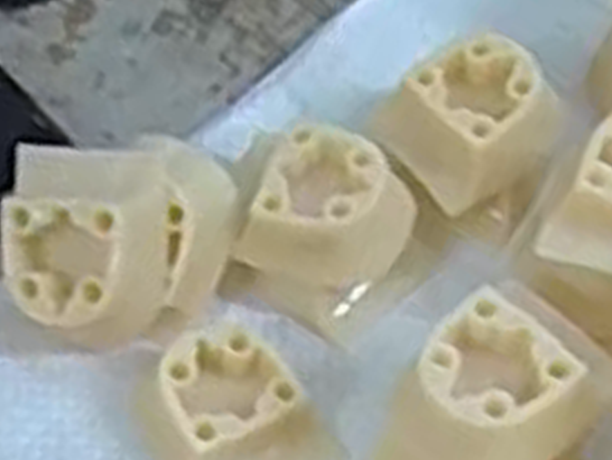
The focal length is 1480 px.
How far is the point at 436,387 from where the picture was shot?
12.16 inches

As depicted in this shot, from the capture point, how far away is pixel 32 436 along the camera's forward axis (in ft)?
1.133

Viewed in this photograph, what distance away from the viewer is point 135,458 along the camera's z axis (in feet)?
1.128

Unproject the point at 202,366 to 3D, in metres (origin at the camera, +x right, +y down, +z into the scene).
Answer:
(-0.024, 0.032, 0.347)

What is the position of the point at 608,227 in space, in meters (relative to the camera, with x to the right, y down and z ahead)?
(0.070, 0.000, 0.342)

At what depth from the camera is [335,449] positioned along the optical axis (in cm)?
34.8

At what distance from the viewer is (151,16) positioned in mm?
436

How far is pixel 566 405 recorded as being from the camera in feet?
1.016

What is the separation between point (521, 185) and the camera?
386 millimetres

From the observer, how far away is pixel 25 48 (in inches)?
16.84

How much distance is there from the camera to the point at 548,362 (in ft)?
1.022

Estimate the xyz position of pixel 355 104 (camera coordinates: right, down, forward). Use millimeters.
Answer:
(14, -35, 420)
